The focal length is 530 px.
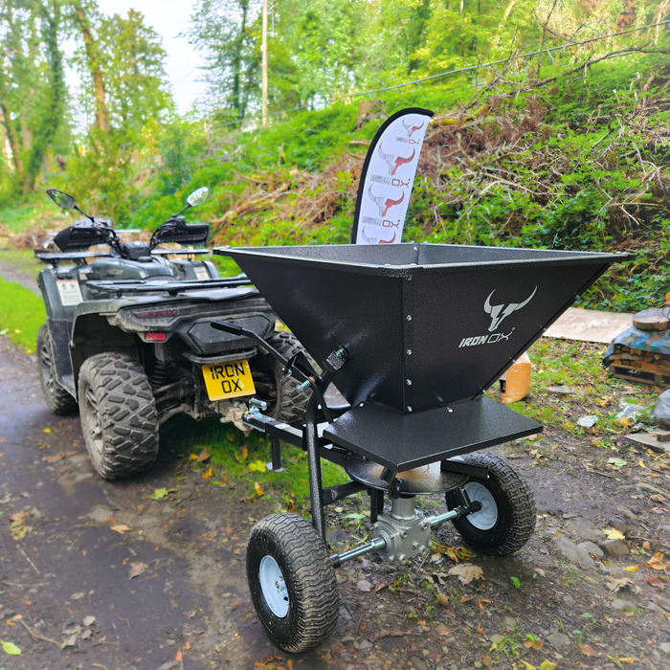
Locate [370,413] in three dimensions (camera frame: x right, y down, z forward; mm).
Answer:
(158, 347, 2334)

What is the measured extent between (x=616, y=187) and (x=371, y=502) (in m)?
6.48

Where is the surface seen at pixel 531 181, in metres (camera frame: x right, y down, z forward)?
(2.95, -2.30, 7.96)

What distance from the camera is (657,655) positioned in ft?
7.40

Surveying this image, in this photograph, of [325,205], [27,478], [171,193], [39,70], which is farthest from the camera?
[39,70]

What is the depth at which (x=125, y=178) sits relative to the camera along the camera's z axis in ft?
54.7

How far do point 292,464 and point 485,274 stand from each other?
2460 mm

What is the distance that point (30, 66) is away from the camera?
29.5 metres

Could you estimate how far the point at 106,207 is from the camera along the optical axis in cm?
1627

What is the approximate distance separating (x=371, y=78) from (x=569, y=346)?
1790 cm

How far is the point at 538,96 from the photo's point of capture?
8.79m

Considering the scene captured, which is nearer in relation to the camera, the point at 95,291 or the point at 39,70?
the point at 95,291

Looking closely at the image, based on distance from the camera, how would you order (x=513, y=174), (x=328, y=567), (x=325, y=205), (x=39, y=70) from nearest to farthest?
(x=328, y=567), (x=513, y=174), (x=325, y=205), (x=39, y=70)

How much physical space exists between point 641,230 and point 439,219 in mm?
2846

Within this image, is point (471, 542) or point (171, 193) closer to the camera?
point (471, 542)

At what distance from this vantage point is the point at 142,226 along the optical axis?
54.0 feet

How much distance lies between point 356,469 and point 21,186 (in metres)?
36.0

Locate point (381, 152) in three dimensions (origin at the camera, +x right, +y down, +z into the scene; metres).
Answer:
(0.48, -1.90, 5.52)

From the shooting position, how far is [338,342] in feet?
7.62

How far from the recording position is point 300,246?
9.41ft

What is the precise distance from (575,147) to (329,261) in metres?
7.19

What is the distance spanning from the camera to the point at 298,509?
3334mm

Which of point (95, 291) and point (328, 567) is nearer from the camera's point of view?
point (328, 567)
